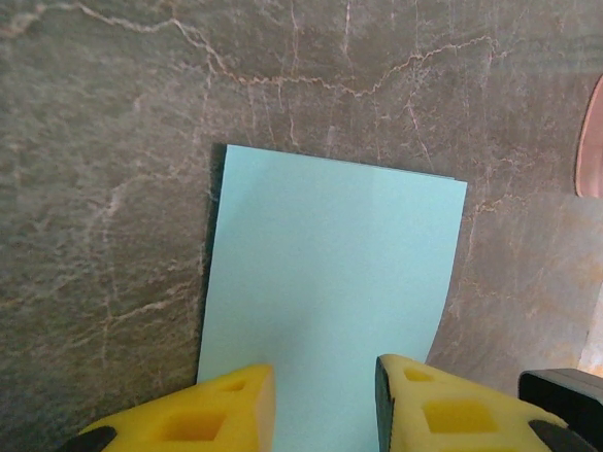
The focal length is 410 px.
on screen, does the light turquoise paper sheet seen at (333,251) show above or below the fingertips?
In the image, the light turquoise paper sheet seen at (333,251) is above the fingertips.

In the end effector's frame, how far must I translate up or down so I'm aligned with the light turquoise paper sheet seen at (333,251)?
Move 0.9 inches up.

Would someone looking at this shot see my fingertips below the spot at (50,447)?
No.

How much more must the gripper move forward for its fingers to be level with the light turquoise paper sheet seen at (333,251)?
That'd be 0.8 inches.

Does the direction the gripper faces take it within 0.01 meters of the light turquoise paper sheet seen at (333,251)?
no

